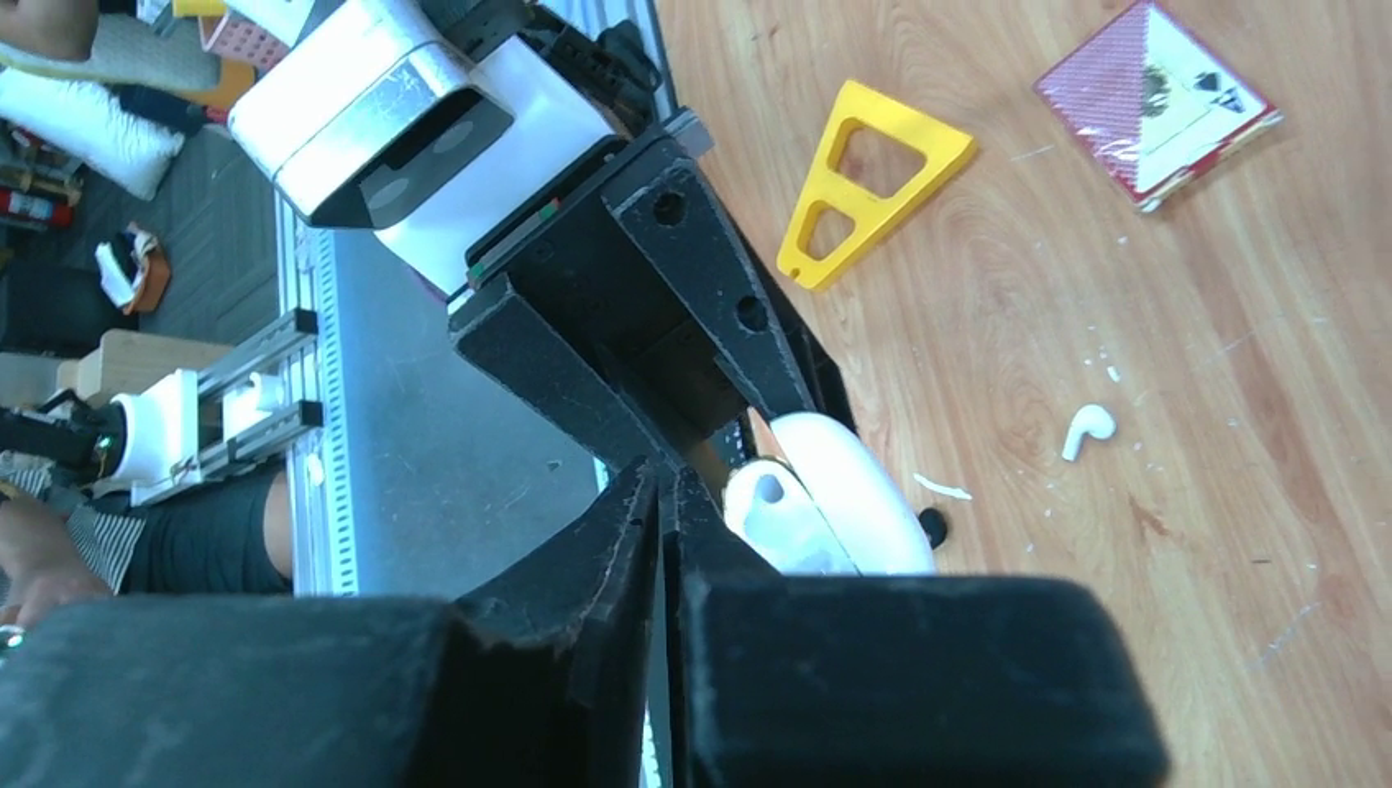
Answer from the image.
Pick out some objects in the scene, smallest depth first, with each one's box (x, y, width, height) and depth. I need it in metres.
1. white wireless earbud: [1062, 404, 54, 59]; 0.357 m
2. yellow plastic triangular part: [776, 80, 199, 211]; 0.406 m

